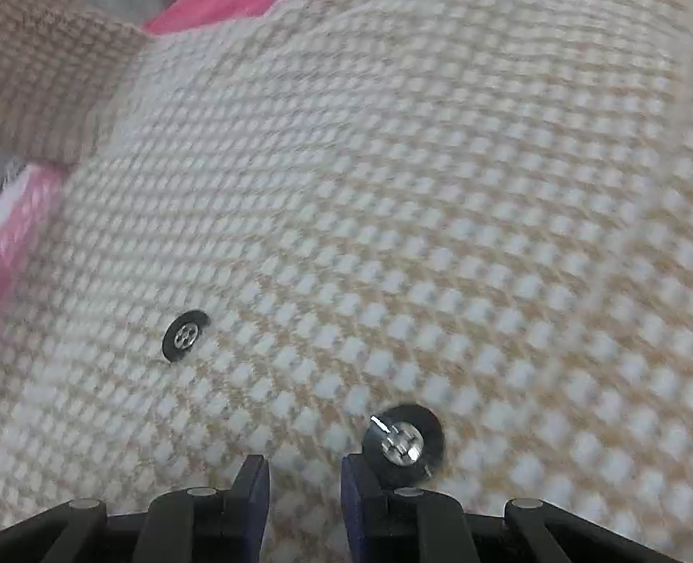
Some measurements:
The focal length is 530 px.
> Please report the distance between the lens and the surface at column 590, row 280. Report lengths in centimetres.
15.7 centimetres.
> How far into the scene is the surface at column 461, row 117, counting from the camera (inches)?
8.7 inches.
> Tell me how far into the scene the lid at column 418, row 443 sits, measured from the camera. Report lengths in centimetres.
14.8 centimetres.
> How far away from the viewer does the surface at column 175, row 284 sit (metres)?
0.241 metres.
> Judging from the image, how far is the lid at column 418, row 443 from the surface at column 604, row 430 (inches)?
2.0 inches.
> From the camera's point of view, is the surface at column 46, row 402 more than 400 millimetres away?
No.
